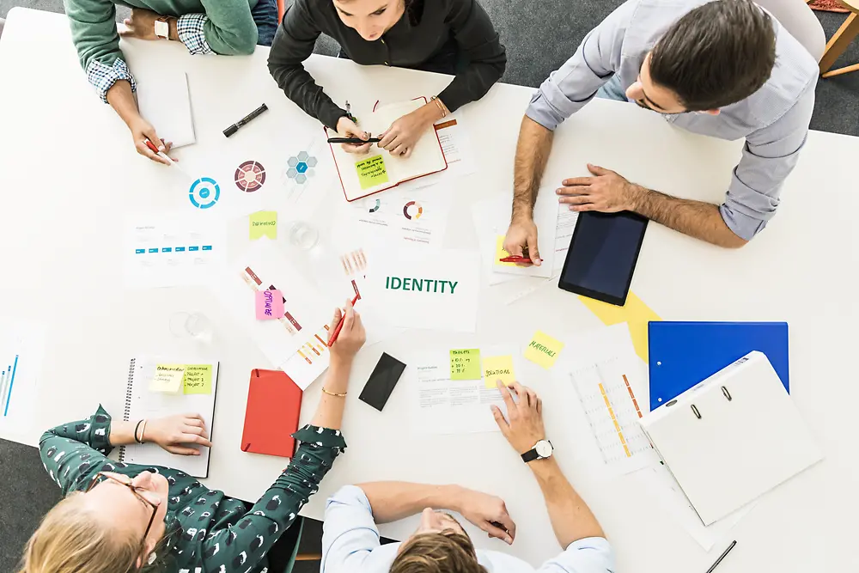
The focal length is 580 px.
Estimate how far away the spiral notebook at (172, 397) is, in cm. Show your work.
Endpoints: (211, 361), (197, 478)
Actual span ≈ 29.4 cm
Span in the image = √((211 − 197)² + (478 − 361)²) = 118 px
Distance = focal length × actual span / span in the image = 580 × 29.4 / 118 = 144.5 cm
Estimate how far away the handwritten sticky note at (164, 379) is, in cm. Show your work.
Endpoints: (150, 381), (183, 381)
Actual span ≈ 8.2 cm
Span in the image = 183 − 150 = 33 px
Distance = focal length × actual span / span in the image = 580 × 8.2 / 33 = 144.1 cm
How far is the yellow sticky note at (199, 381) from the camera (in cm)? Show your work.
Endpoints: (197, 364), (197, 394)
Actual span ≈ 7.5 cm
Span in the image = 394 − 364 = 30 px
Distance = focal length × actual span / span in the image = 580 × 7.5 / 30 = 145.0 cm
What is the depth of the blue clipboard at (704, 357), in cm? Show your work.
Endpoints: (648, 366), (788, 362)
Actual span ≈ 32.8 cm
Span in the image = √((788 − 648)² + (366 − 362)²) = 140 px
Distance = focal length × actual span / span in the image = 580 × 32.8 / 140 = 135.9 cm
